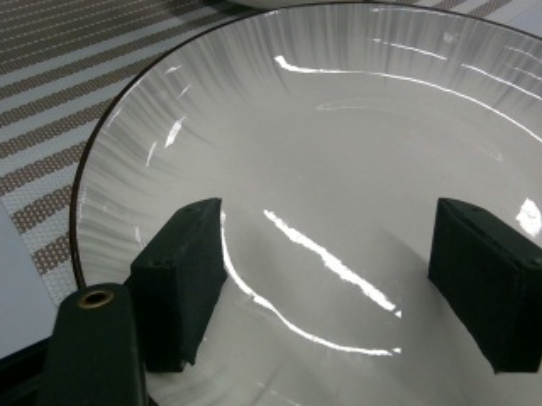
I need to know which is nearer the camera, the spot at pixel (55,82) or the spot at pixel (356,303). spot at pixel (356,303)
I need to know which is nearer the camera, the spot at pixel (375,70) or the spot at pixel (473,323). spot at pixel (473,323)
I need to know which is nearer the camera, the spot at pixel (490,58) or the spot at pixel (99,127). spot at pixel (99,127)
Please determine how far apart the spot at pixel (375,70) and the spot at pixel (261,39) are. Use meters. Digits only. 0.052
Is the camera more than 0.07 m away from the spot at pixel (261,39)? Write 1 for yes and 0 for no. 1
